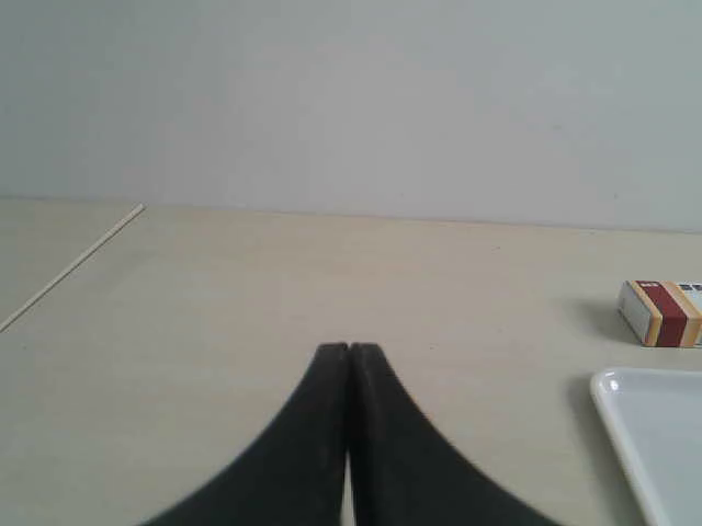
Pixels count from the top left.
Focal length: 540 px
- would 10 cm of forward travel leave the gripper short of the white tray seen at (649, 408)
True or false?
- true
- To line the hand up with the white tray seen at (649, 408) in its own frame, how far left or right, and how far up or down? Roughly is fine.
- right 21 cm, down 18 cm
